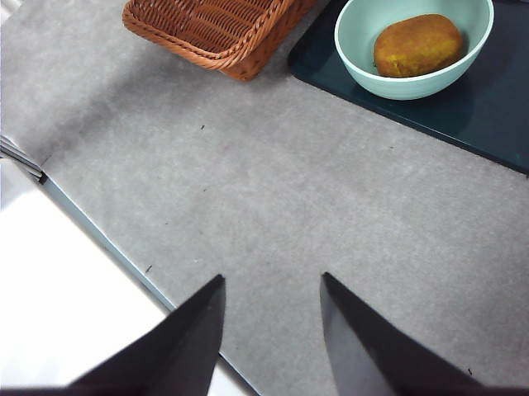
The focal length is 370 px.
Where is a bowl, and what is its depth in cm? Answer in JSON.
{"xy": [362, 20], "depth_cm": 34.3}
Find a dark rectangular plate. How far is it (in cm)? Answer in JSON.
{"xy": [480, 115], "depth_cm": 31.0}
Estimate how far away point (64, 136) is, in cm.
46.9
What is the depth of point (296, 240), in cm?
32.0
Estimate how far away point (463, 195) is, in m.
0.29
